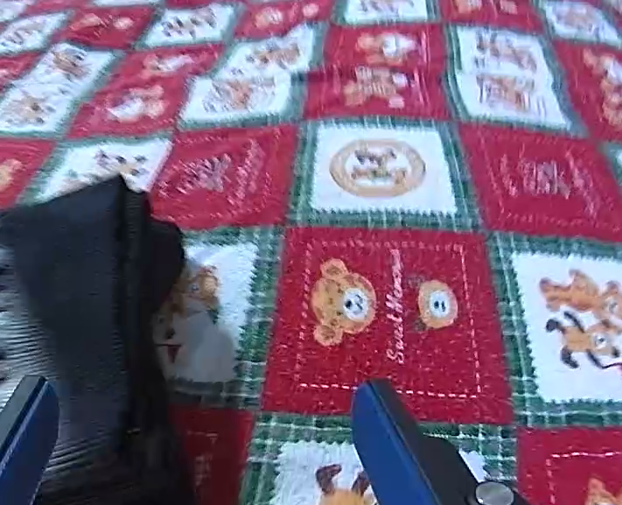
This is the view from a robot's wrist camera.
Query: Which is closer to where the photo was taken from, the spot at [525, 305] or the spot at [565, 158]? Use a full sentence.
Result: Looking at the spot at [525, 305] and the spot at [565, 158], what sits nearer the lens is the spot at [525, 305].
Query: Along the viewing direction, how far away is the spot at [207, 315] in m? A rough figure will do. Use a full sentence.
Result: Measured from the camera, the spot at [207, 315] is 0.22m away.
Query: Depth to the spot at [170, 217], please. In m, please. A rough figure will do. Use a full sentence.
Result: In this image, the depth of the spot at [170, 217] is roughly 0.27m.
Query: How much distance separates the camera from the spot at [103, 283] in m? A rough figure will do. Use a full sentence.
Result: Seen from the camera, the spot at [103, 283] lies at a depth of 0.17m.
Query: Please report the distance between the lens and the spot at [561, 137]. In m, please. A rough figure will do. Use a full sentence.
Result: The spot at [561, 137] appears at a camera distance of 0.31m.
